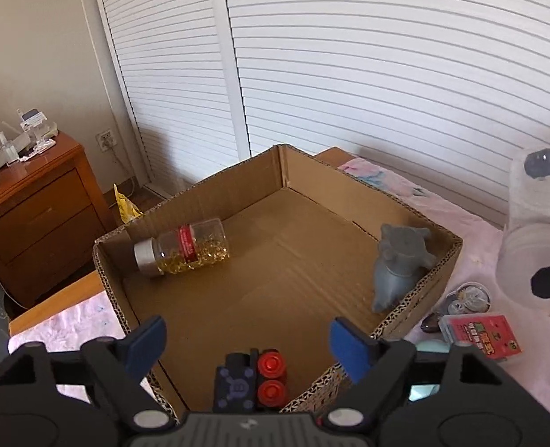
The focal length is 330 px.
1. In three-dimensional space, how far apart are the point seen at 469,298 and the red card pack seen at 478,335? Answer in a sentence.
In the real scene, the point seen at 469,298 and the red card pack seen at 478,335 are separated by 5.1 centimeters, point to point.
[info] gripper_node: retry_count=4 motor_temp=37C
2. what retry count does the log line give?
4 retries
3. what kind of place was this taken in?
it's indoors, in a room with white slatted panels and a wooden chest of drawers.
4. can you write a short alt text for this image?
robot gripper above an open cardboard box with a few small items inside.
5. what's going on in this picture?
a gripper with blue-tipped fingers is over an open cardboard box holding a clear jar, a gray figure and a dark object with red round parts, with a few more things beside the box.
